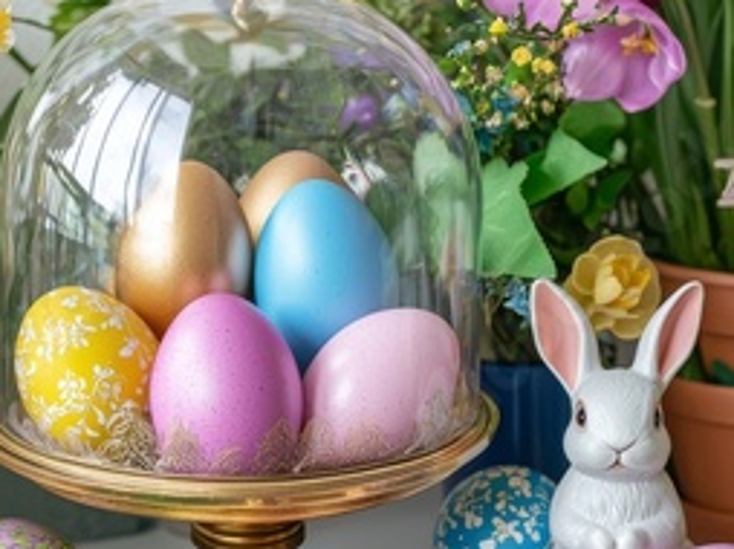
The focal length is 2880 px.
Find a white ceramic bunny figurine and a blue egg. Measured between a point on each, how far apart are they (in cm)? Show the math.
White ceramic bunny figurine: at (611, 460), depth ≈ 79.3 cm
Blue egg: at (322, 267), depth ≈ 78.6 cm
Gap across the image ≈ 9.6 cm
Depth gap = 79.3 − 78.6 = 0.7 cm
Total distance = √(gap across the image² + depth gap²) = √(9.6² + 0.7²) = 9.6 cm
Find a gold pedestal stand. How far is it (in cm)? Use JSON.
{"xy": [238, 524], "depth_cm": 79.0}
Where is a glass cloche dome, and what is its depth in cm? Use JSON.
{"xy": [241, 232], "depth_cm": 79.8}
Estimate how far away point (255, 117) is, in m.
0.824
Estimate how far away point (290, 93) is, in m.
0.827
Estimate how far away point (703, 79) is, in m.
0.919
